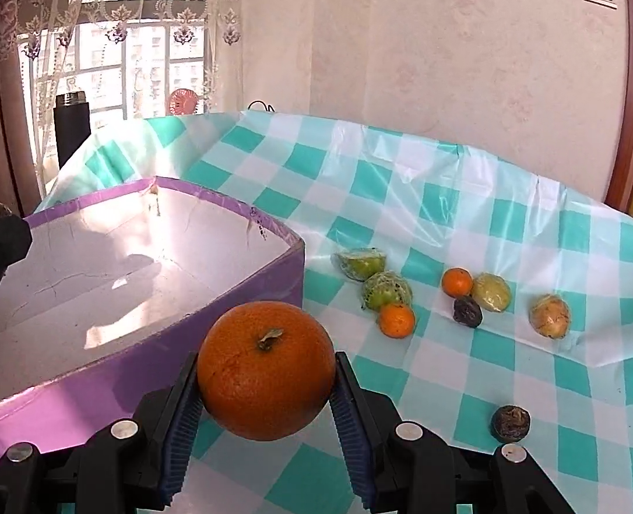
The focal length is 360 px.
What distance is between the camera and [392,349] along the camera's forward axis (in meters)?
0.352

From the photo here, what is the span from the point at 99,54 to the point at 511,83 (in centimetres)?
118.6

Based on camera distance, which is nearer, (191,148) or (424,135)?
(191,148)

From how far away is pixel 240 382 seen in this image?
90mm

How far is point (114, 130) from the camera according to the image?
393 mm

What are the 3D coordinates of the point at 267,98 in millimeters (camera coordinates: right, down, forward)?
(-142, -507, 1061)

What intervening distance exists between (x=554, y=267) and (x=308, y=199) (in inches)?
14.83

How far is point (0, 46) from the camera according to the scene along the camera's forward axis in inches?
18.00

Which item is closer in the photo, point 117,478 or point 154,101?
point 117,478

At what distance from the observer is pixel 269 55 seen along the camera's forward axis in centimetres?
99.6

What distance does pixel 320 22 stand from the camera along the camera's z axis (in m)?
0.847

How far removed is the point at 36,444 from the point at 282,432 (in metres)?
0.155

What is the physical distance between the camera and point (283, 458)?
0.236m

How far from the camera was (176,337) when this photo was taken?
7.25 inches

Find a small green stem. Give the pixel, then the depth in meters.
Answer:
[270,338], 0.096 meters

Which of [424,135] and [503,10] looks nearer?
[503,10]

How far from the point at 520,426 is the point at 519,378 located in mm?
87

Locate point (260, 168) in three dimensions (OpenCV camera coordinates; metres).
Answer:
(-0.085, -0.140, 0.546)

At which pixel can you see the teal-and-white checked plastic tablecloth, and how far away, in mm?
[526,214], 461 mm
